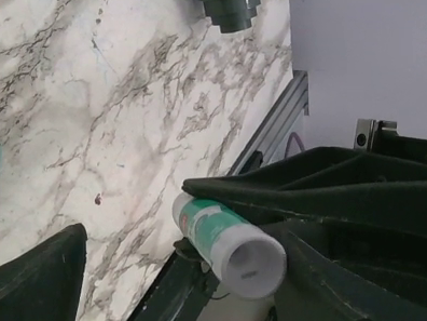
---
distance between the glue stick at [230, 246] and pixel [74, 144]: 22.7cm
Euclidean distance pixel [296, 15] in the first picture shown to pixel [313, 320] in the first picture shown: 66.0cm
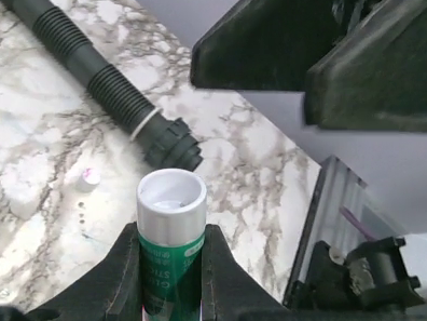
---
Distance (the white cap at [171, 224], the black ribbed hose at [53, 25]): 47.9cm
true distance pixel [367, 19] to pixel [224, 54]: 4.6cm
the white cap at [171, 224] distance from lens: 10.8cm
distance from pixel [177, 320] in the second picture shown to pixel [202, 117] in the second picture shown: 53.4cm
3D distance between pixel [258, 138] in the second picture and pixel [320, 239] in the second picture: 19.0cm
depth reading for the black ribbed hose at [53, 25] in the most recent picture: 51.2cm
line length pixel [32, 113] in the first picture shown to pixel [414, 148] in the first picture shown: 22.5cm
